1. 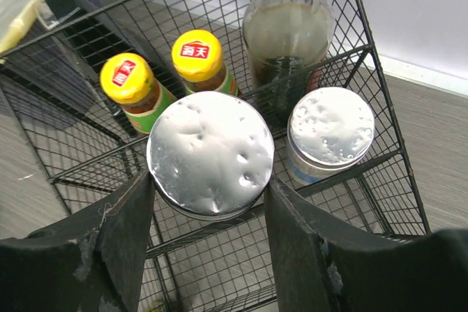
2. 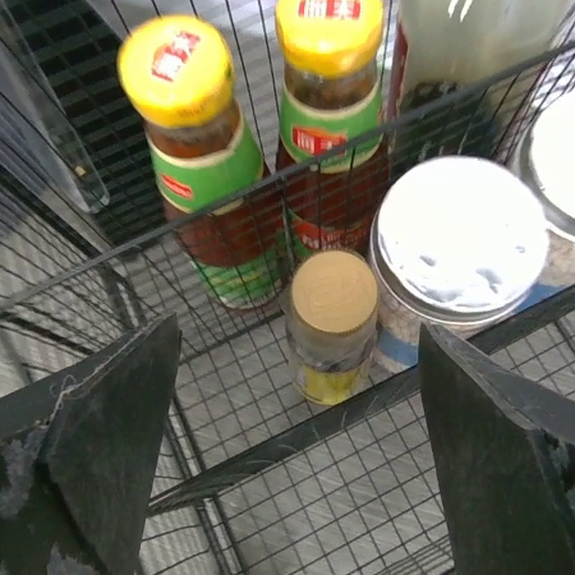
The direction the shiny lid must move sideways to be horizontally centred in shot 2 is left.
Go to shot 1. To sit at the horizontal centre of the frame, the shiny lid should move right.
